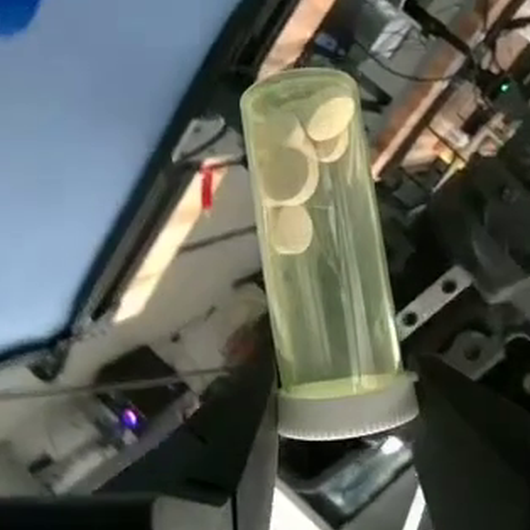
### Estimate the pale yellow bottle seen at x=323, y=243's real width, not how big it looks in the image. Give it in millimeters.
~22 mm

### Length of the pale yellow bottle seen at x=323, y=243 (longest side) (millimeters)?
~68 mm

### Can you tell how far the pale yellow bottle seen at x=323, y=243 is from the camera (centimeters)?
~9.6 cm

